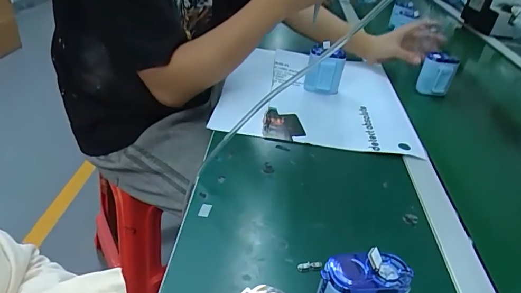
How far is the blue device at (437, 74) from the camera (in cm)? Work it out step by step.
Endpoints: (444, 52), (426, 95)
True size: about 9.6 cm
Size in pixels = sqrt((444 - 426)^2 + (95 - 52)^2) = 47 px
Focal length: about 390 px
Depth = focal length * true size / size in pixels = 390 * 9.6 / 47 = 79.7 cm
